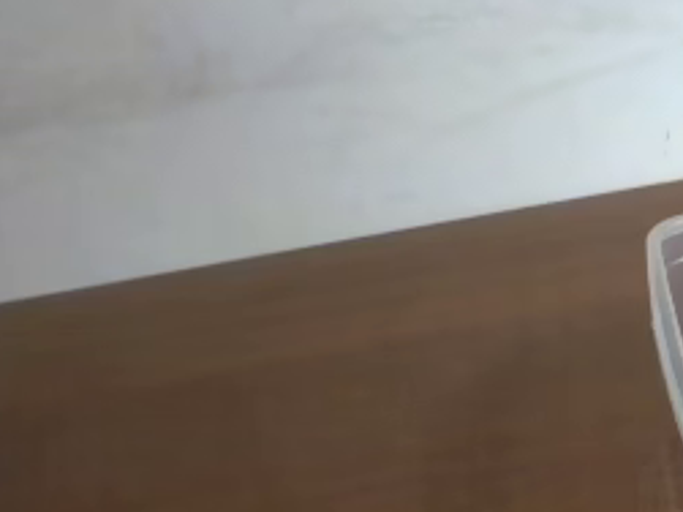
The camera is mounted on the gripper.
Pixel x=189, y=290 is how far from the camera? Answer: ~629 millimeters
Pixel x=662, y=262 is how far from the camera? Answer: ~291 millimeters
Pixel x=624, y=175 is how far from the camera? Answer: ~599 millimeters
